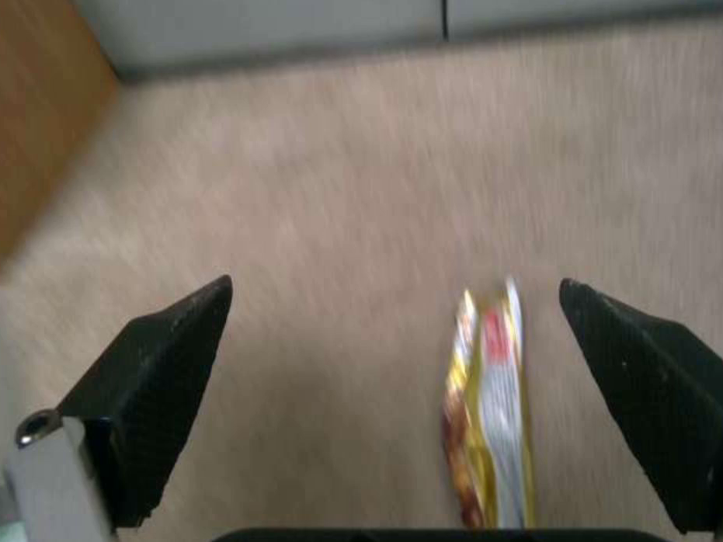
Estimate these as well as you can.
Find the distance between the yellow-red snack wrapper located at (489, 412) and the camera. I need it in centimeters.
29.0cm
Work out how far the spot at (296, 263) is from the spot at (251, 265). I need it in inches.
2.3in
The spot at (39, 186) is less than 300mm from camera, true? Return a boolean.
false
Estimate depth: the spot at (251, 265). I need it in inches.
17.9in
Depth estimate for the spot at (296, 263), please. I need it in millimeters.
443mm
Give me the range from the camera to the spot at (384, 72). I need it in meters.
0.573m
